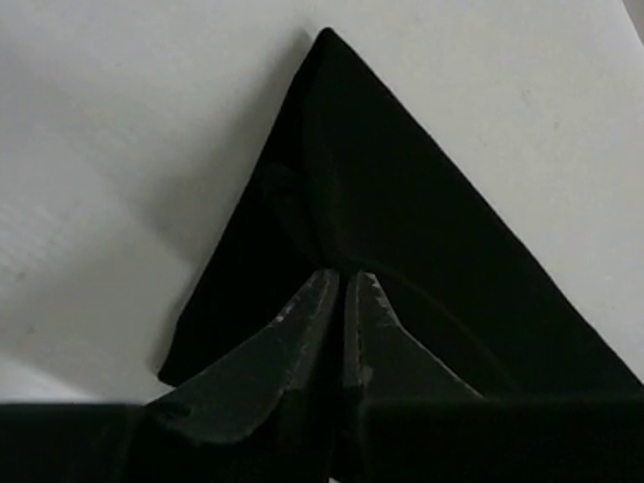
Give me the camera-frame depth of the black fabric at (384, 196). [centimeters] I'd say 29.0 cm.
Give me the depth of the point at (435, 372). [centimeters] I'd say 8.8 cm.
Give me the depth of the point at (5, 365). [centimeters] I'd say 18.1 cm.
